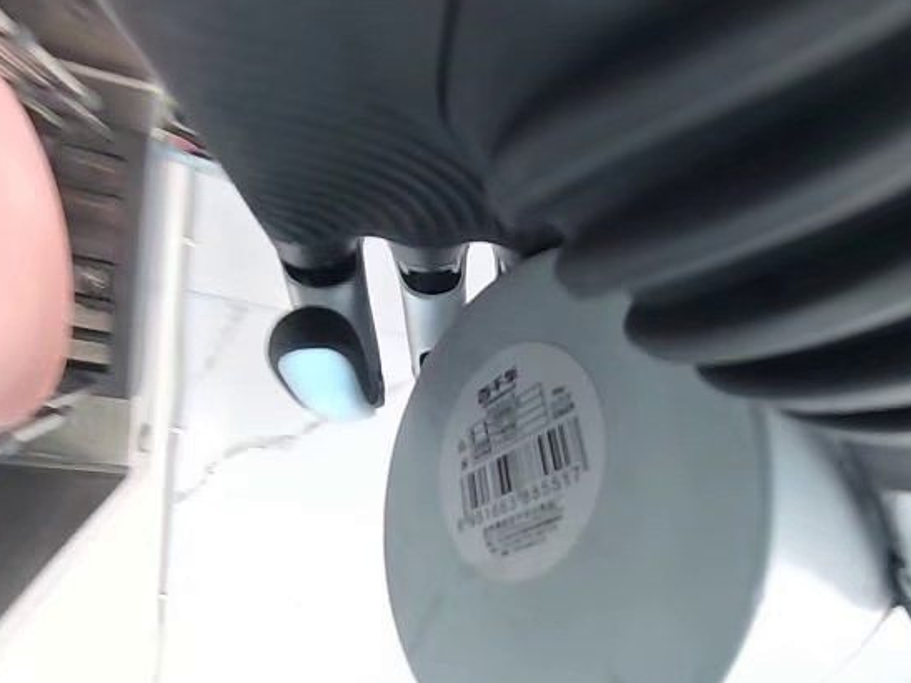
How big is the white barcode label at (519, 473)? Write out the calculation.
True span ≈ 4.4 cm
Edge pixels: (494, 576), (551, 347)
Apparent span = √((551 - 494)² + (576 - 347)²) = 236 px
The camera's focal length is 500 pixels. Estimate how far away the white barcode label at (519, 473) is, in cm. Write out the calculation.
Depth = focal length × true span / apparent span = 500 × 4.4 / 236 = 9.3 cm
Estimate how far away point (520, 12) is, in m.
0.04
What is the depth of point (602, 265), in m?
0.06
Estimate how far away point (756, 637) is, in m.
0.06
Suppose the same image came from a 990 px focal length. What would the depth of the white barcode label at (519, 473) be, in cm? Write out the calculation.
Depth = focal length × true span / apparent span = 990 × 4.4 / 236 = 18.5 cm
